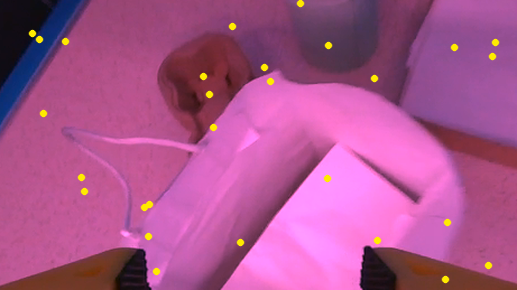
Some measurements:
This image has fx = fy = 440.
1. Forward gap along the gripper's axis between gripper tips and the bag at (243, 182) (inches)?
about 8.3 inches
